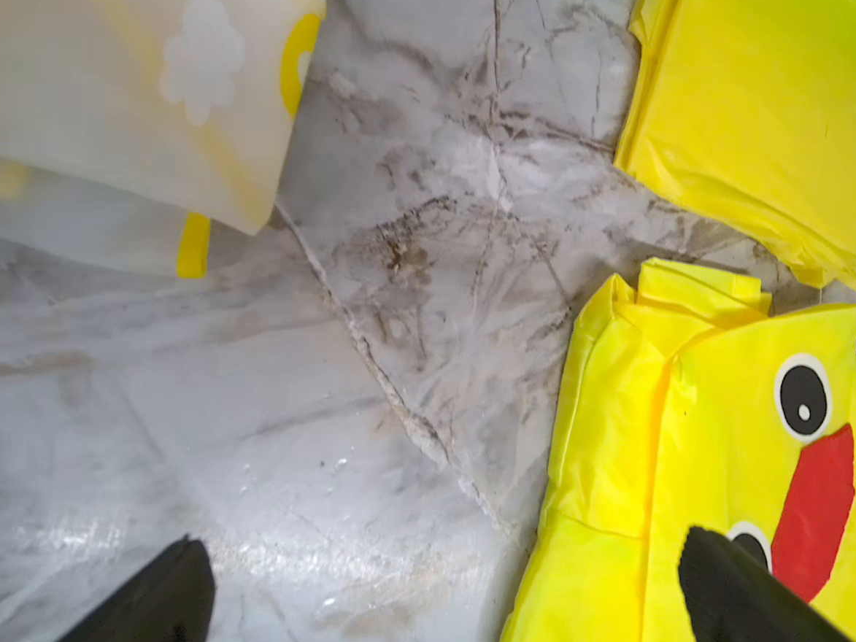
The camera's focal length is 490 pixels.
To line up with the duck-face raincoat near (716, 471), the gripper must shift right.
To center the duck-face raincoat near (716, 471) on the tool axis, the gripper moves 0.14m right and 0.11m down.
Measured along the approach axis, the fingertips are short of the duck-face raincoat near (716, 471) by 0.12m.
